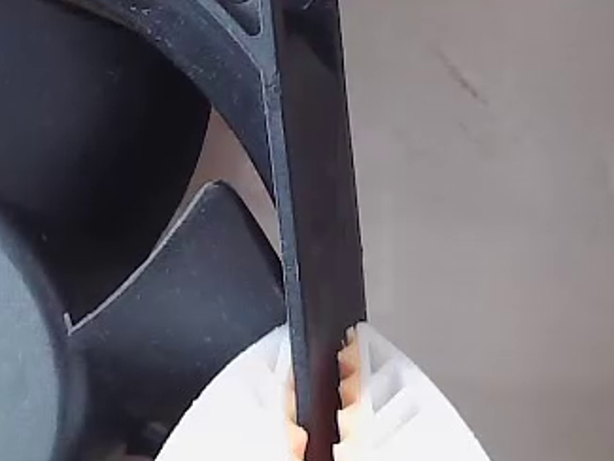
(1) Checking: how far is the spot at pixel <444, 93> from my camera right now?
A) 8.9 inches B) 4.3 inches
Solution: A
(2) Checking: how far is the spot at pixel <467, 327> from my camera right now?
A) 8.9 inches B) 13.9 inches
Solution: A
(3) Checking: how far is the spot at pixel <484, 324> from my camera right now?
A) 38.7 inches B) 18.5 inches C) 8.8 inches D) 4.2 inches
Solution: C
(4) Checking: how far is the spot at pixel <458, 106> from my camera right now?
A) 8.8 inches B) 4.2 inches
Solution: A
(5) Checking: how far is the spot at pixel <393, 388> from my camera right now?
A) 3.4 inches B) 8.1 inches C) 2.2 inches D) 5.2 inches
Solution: D
